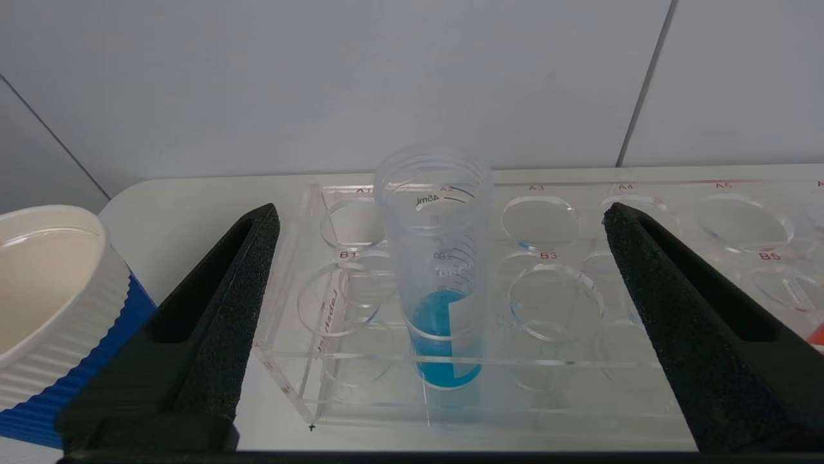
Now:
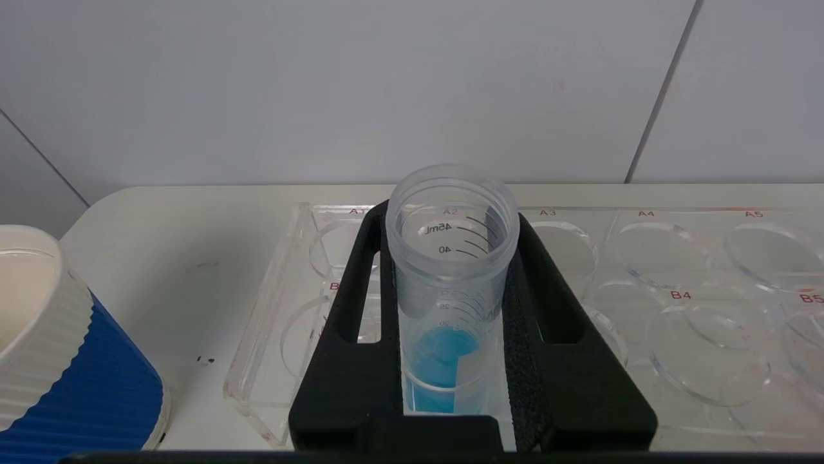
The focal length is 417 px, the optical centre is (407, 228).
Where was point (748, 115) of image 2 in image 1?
[729, 98]
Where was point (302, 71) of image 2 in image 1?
[309, 65]
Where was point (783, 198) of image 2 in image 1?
[767, 178]
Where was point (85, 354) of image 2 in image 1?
[125, 317]
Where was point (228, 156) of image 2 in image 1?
[241, 148]
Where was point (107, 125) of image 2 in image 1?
[128, 121]
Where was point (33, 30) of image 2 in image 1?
[62, 34]
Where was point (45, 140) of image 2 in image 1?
[70, 137]
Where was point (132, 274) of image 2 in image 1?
[154, 259]
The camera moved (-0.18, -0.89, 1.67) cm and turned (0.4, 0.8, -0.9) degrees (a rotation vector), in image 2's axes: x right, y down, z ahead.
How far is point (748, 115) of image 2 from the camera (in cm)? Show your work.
Same point in image 1: (729, 98)
Lens distortion: small
Corrected for the turn = (729, 98) rotated by (-0.4, -0.8, 0.9) degrees = (721, 108)
Parallax in x = 721 - 748 = -27 px
Pixels from centre = 721 - 407 = 314 px
Depth = (focal length · move right - pixels from centre · move ahead) / parallax = (417 · (-0.18) - 314 · 1.67) / (-27) = (-75.06 - 524.38) / (-27) = -599.44 / (-27) = 22.2 cm
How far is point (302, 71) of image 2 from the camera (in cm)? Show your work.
Same point in image 1: (309, 65)
Lens distortion: small
Corrected for the turn = (309, 65) rotated by (-0.4, -0.8, 0.9) degrees = (306, 66)
Parallax in y = 66 - 71 = -5 px, too small to triangulate
Depth by eye ≈ 23.2 cm
